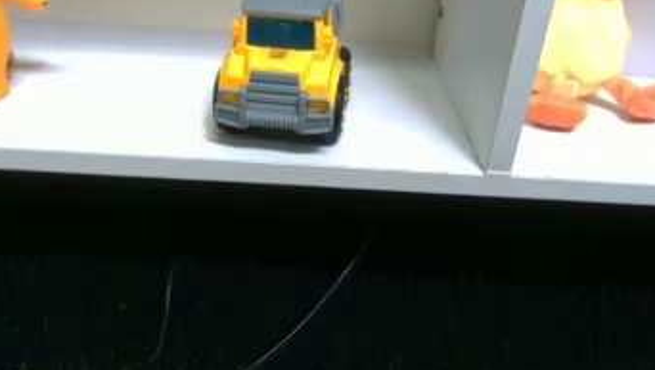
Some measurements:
estimated depth of pixel column 648, row 43 (millimeters): 446
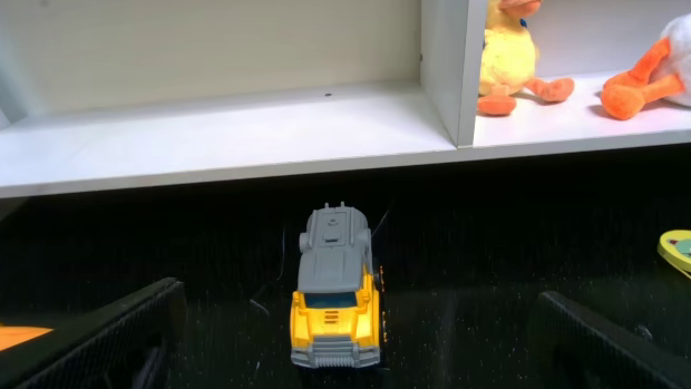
estimated depth of pixel column 196, row 103 (millimeters): 459
